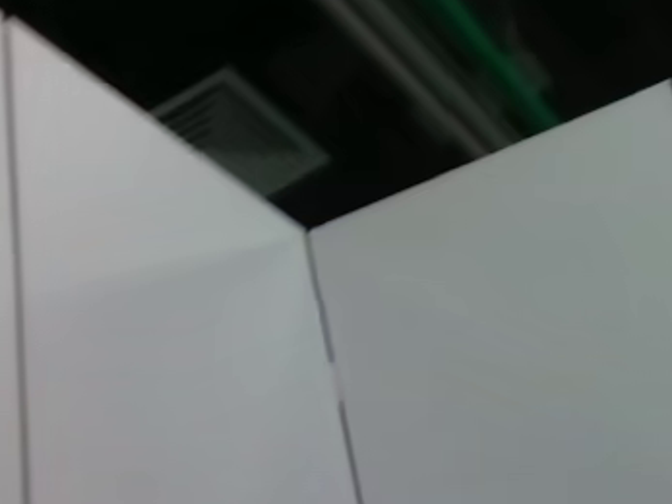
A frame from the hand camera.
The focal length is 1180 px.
> Let me know the depth of pixel <246, 320>.
About 1.035 meters.
> Which is nearest the camera out of pixel <622, 70> and pixel <357, 309>?
Pixel <357, 309> is the nearer one.
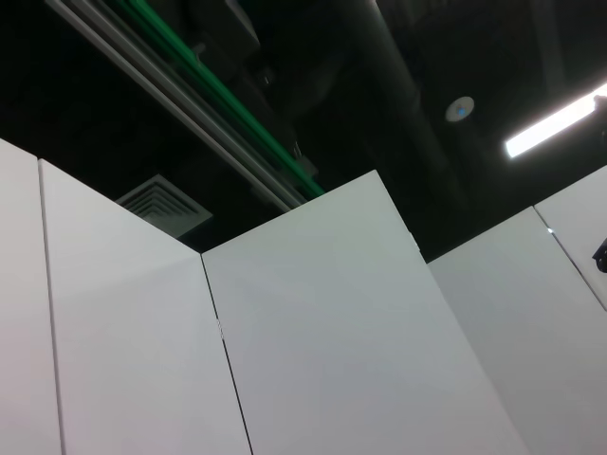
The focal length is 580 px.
> Let me know the depth of pixel <462, 274>.
About 1.627 meters.
> Which is nearest the camera out of pixel <400, 91> and pixel <541, 160>?
Pixel <400, 91> is the nearer one.
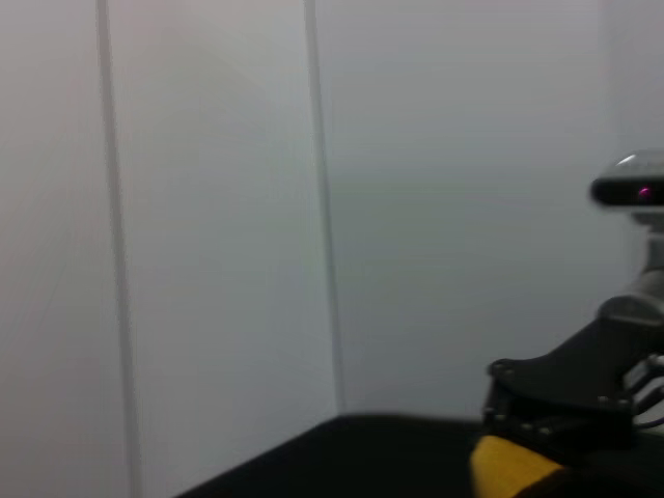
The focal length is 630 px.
> Let me know the depth of pixel <449, 141>.
About 0.900 meters.
> Which is nearest the camera out of pixel <115, 393> and pixel <328, 308>?
Pixel <115, 393> is the nearer one.
